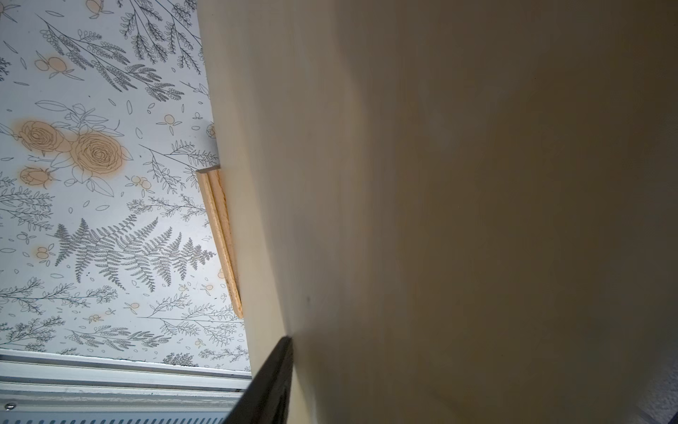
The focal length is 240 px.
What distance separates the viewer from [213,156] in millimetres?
300

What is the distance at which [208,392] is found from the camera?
16.62 inches

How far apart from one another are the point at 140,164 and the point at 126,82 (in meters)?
0.079

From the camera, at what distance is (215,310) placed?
372mm

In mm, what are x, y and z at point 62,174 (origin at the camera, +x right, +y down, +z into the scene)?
(-292, -35, 248)

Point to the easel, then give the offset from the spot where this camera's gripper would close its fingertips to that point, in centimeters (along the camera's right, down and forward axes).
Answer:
(220, 239), offset (-14.1, -2.0, 17.9)

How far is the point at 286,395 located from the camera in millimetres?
84

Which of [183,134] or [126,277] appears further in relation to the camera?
[126,277]

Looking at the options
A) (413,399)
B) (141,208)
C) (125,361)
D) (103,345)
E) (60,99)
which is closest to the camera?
(413,399)

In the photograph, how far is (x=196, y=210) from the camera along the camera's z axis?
313 millimetres

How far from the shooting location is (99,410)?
0.348 meters

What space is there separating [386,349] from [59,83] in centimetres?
35.7

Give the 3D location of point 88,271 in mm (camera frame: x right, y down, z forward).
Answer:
(-306, 68, 286)

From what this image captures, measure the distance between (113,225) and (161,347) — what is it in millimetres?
192

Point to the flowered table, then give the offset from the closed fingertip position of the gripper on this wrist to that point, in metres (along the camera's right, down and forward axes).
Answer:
(92,220), offset (-0.285, -0.040, 0.176)

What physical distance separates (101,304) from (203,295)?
113mm

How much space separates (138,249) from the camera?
300 mm

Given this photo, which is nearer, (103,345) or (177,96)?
(177,96)

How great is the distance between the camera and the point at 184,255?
0.325 meters
